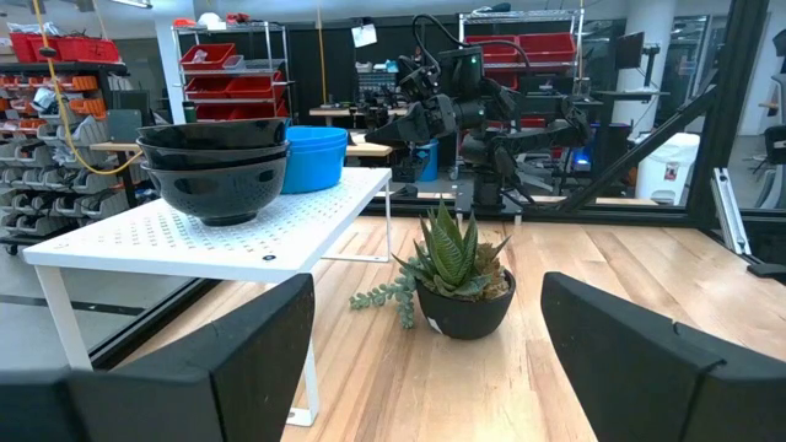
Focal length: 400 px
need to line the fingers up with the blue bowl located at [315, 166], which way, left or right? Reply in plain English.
Left, judging by the image.
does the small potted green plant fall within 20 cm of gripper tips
no
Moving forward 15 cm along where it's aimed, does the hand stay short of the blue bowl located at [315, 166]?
yes
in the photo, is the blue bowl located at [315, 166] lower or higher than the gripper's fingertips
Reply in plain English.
The blue bowl located at [315, 166] is higher in the photo.
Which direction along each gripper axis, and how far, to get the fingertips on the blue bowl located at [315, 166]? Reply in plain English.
It's 10.2 cm left, 3.4 cm down and 34.3 cm forward in the gripper's frame.
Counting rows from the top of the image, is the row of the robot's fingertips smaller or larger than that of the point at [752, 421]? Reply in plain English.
The row number is smaller for the robot's fingertips.
